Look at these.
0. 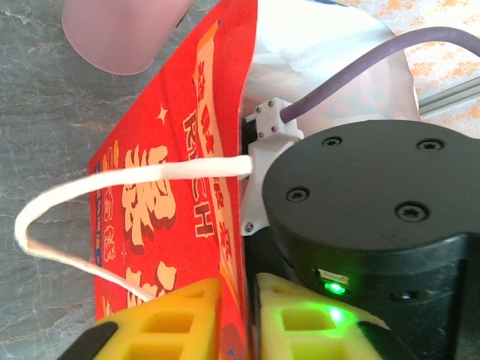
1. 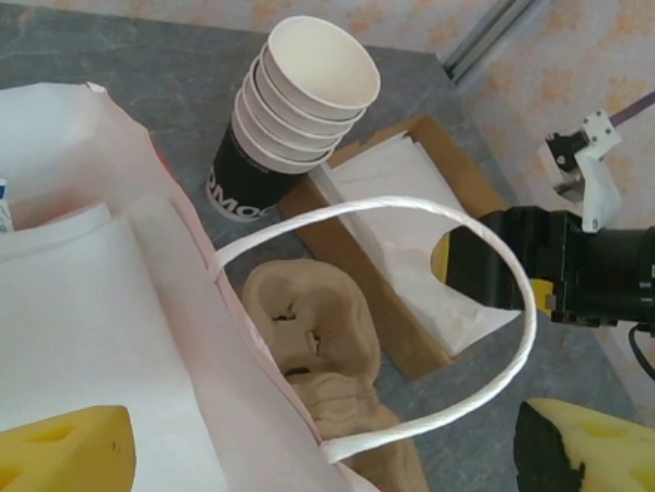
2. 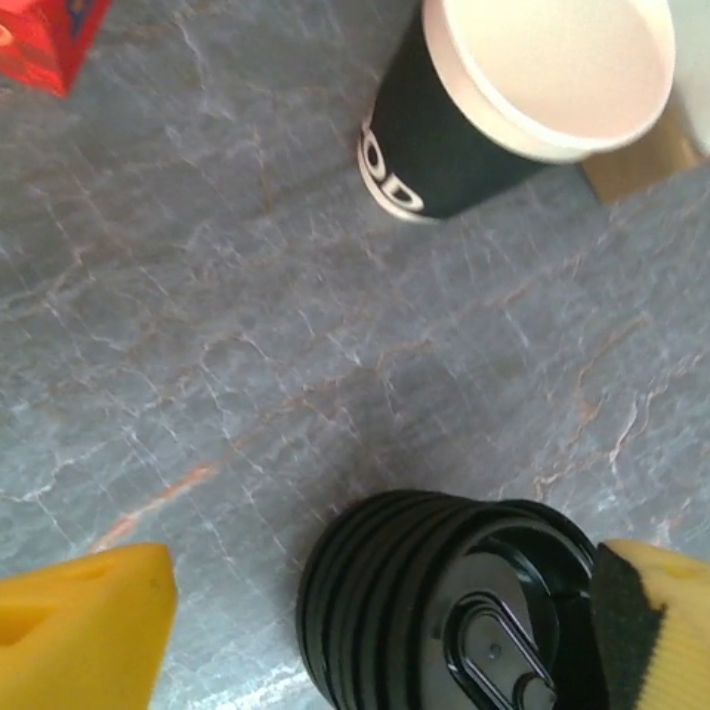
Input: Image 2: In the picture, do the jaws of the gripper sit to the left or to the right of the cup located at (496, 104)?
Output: Left
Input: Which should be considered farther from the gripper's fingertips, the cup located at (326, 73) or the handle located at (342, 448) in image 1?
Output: The cup
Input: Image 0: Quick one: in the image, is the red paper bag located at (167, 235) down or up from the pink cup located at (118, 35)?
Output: Down
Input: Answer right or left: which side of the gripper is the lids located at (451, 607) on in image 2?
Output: Right
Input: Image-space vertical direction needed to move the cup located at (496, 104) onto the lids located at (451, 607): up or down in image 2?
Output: Down
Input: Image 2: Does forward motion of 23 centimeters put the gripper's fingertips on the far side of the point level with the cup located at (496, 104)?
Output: Yes
